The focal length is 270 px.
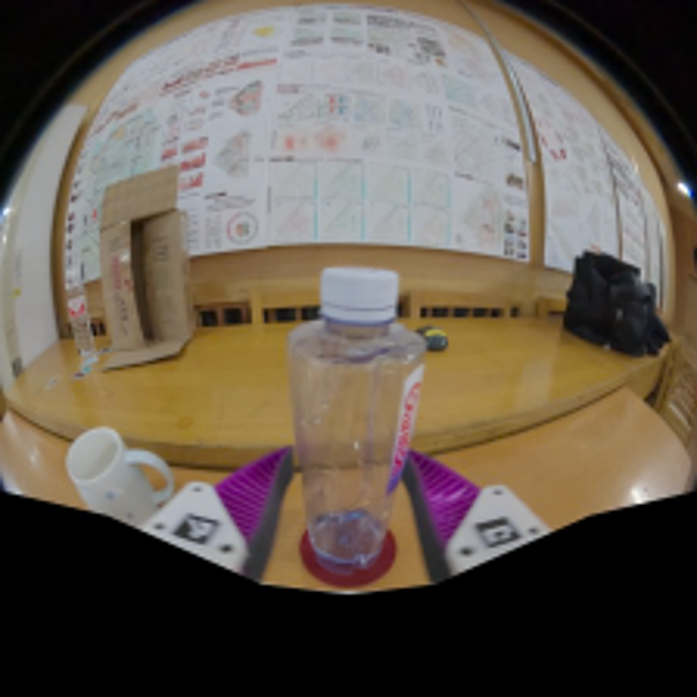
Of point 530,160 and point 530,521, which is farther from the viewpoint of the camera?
point 530,160

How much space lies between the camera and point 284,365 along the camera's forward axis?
0.46 meters

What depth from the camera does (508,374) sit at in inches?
16.52

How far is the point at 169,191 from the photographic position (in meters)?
0.40

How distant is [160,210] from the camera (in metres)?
0.40

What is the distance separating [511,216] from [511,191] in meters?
0.09

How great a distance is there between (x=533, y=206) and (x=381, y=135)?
0.58 m

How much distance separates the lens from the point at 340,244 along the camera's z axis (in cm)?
67.0

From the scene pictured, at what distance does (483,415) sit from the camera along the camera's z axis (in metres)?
0.32

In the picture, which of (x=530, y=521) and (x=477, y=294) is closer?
(x=530, y=521)

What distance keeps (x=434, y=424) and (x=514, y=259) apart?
73.6 centimetres

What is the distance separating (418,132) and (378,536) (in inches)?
33.86

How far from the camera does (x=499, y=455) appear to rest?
305 mm

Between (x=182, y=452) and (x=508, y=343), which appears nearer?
(x=182, y=452)

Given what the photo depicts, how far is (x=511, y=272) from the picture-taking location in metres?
0.77

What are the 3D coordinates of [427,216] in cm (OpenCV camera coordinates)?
(21.7, -36.1, 66.5)

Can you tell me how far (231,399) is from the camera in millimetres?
350

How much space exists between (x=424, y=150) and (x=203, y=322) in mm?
804

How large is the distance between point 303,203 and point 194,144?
390mm

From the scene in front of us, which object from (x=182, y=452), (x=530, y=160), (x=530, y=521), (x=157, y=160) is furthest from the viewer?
(x=530, y=160)

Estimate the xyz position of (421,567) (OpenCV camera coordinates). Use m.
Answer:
(0.066, 0.199, 0.176)

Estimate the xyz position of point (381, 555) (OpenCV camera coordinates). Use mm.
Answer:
(29, 185, 187)

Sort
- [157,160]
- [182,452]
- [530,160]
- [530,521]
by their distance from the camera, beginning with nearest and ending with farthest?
[530,521] → [182,452] → [157,160] → [530,160]
